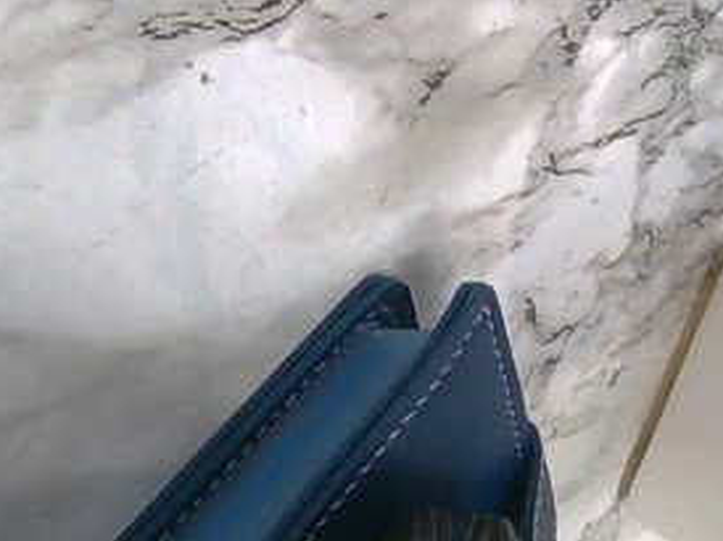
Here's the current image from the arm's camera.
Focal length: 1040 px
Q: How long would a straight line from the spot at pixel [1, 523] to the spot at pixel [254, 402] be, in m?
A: 0.035 metres.
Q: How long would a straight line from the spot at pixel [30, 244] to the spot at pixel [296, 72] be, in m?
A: 0.036 metres.
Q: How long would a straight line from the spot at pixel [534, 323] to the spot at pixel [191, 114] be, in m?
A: 0.101 metres.
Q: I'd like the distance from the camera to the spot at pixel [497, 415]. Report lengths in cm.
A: 15.7 centimetres.
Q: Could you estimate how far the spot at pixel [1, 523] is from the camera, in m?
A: 0.111 metres.
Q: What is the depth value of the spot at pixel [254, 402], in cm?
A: 13.5 centimetres.
